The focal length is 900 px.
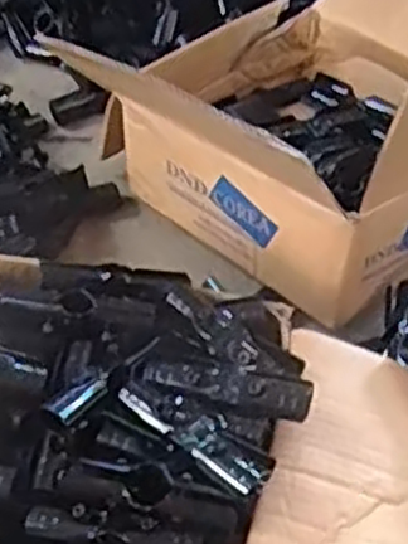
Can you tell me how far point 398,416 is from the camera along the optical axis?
2.437ft

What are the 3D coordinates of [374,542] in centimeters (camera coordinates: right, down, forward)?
(12.9, 20.4, 67.5)

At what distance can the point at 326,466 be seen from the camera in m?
0.70

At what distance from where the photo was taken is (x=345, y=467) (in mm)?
700

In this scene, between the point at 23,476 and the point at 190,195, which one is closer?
the point at 23,476

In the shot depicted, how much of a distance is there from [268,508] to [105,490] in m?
0.12

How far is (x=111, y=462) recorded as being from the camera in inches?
26.37

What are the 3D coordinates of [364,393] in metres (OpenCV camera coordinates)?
(0.133, 0.101, 0.745)

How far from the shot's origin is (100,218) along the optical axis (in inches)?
40.57

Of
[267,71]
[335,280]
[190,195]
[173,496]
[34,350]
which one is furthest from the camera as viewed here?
[267,71]

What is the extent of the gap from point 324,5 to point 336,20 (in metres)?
0.02

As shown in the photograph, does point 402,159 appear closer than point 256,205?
Yes

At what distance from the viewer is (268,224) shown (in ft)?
2.88

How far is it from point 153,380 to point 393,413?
0.20 meters

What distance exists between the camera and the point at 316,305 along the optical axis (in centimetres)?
88.0

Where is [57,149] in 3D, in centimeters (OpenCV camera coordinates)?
(-18.1, -15.1, 112.2)

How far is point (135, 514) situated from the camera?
64.3cm

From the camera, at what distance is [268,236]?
88.1 cm

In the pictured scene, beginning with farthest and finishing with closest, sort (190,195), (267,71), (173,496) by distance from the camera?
1. (267,71)
2. (190,195)
3. (173,496)

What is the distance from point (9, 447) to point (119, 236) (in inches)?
16.17

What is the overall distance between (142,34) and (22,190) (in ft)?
1.04

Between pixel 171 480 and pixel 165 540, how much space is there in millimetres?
43

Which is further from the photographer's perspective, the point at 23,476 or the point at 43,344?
the point at 43,344
